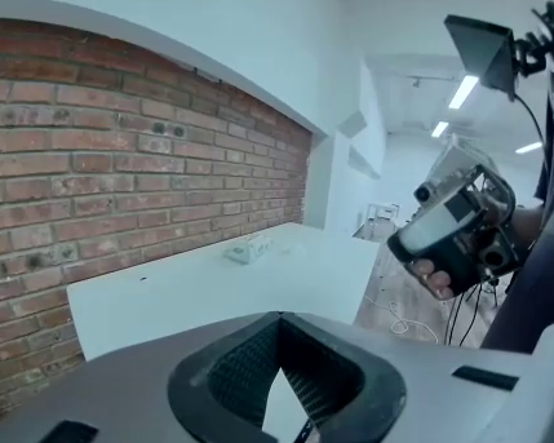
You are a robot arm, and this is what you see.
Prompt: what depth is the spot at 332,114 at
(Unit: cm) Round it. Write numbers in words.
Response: one hundred twenty-seven centimetres

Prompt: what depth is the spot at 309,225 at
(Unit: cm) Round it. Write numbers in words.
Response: one hundred fifty centimetres

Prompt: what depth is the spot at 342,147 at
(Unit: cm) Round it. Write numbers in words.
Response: one hundred forty-eight centimetres

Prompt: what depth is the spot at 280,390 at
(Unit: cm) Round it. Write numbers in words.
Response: twenty-four centimetres

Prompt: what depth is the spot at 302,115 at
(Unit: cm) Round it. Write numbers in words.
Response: ninety-seven centimetres

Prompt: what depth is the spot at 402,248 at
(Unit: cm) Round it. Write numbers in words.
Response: thirteen centimetres

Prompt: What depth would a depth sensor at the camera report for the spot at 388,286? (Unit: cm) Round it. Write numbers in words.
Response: two hundred two centimetres

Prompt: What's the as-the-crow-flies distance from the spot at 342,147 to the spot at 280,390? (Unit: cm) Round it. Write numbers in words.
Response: one hundred sixty centimetres

